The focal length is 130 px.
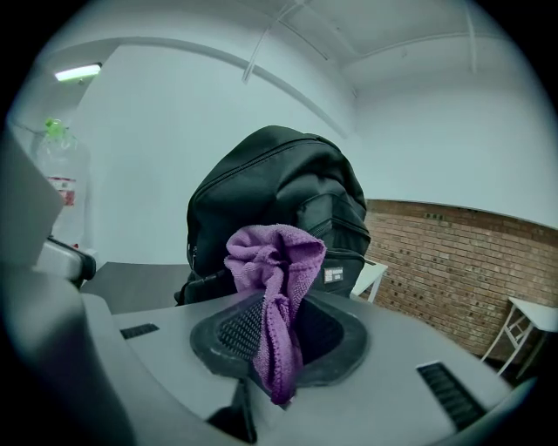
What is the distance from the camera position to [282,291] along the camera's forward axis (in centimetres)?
9.5

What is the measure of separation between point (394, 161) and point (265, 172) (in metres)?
1.64

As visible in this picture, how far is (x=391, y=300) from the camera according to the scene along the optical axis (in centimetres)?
107.2

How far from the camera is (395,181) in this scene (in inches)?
42.07

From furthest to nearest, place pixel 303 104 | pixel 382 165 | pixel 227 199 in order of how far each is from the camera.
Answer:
pixel 382 165 > pixel 303 104 > pixel 227 199

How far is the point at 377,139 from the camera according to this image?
1176mm

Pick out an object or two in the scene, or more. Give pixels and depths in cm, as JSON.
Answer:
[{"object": "backpack", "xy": [280, 201], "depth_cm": 10.6}, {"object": "cloth", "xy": [274, 287], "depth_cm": 9.4}]

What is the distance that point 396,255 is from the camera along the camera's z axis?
111.7 centimetres

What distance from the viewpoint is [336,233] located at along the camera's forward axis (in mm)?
208

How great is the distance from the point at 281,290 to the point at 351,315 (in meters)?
0.05

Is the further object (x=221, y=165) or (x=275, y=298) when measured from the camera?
(x=221, y=165)

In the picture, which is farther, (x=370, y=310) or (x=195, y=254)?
(x=195, y=254)

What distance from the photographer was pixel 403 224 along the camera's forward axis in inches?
43.13

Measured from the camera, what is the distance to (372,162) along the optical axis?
4.079 ft

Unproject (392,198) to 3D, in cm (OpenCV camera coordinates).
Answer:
(113.5, -27.4, 110.4)

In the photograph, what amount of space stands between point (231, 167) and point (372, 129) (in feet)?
6.28

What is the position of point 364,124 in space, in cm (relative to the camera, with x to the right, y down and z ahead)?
(105.8, -128.9, 127.3)

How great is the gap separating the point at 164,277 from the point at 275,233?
0.68 metres
